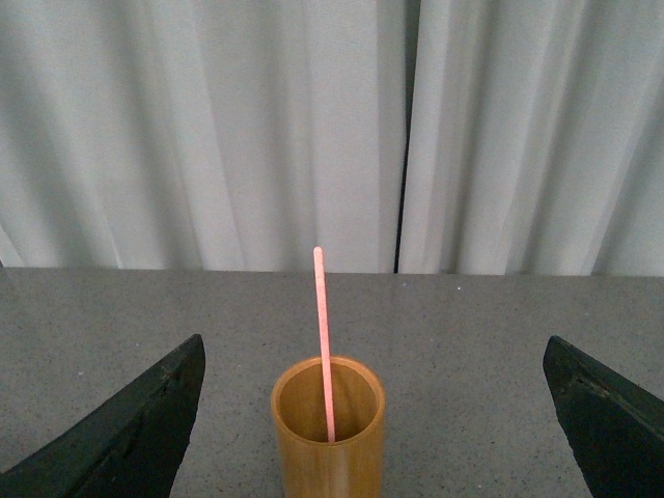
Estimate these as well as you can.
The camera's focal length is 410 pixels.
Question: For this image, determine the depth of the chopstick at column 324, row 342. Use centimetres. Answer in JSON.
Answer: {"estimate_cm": 30.8}

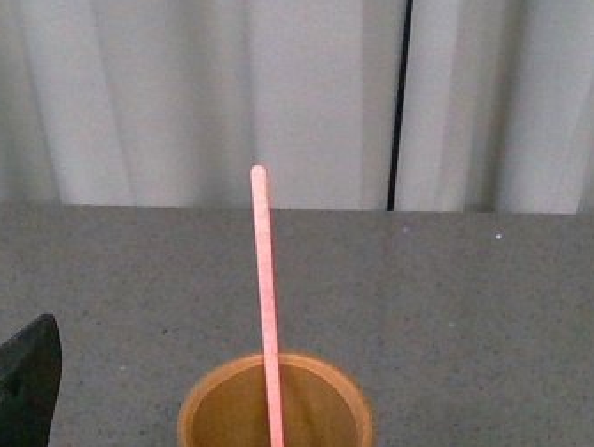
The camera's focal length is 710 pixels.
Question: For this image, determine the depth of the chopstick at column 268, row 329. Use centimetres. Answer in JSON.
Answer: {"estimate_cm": 31.2}

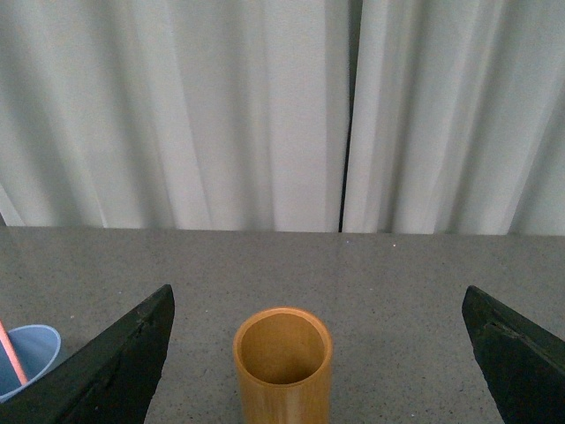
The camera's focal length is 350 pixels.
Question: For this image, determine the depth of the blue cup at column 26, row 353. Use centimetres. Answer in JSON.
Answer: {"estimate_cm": 33.5}

